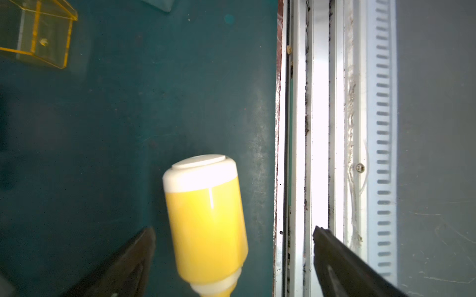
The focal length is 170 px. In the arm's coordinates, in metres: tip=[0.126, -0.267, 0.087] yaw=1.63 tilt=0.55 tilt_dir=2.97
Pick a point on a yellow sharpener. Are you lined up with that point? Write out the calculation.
Yellow sharpener: pixel (206, 218)
Where the gripper would land: (234, 235)
Offset right in the picture ≈ -0.016 m
Offset up in the picture ≈ 0.011 m
Picture right, in the arm's axes = (cos(yaw), sin(yaw)) = (cos(1.63), sin(1.63)) = (-0.059, 0.998)
Picture up, in the arm's axes = (-sin(yaw), cos(yaw)) = (-0.998, -0.059)
Move = offset right × picture right + offset up × picture up = -0.016 × (-0.059, 0.998) + 0.011 × (-0.998, -0.059) = (-0.010, -0.017) m
Target = tip + move = (0.126, -0.267) + (-0.010, -0.017) = (0.116, -0.284) m
Distance to move = √((-0.010)² + (-0.017)²) = 0.01972 m
Lined up (within 0.02 m)? 0.01972 < 0.02, so yes
